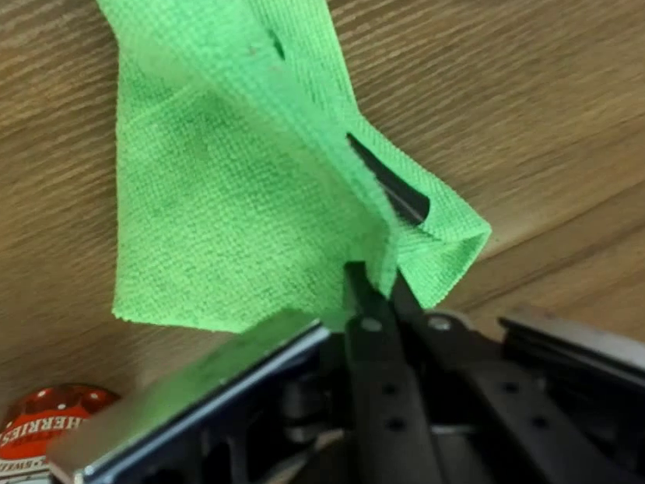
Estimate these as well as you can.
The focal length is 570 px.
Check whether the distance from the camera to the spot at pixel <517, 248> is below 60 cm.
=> Yep.
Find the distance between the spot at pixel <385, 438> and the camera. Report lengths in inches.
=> 3.3 in.
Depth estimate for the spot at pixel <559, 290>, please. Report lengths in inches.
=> 11.7 in.
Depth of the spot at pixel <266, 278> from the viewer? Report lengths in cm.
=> 21.7 cm.
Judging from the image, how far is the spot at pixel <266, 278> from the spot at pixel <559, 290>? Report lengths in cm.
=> 16.2 cm.
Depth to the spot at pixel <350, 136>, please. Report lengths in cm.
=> 21.7 cm.
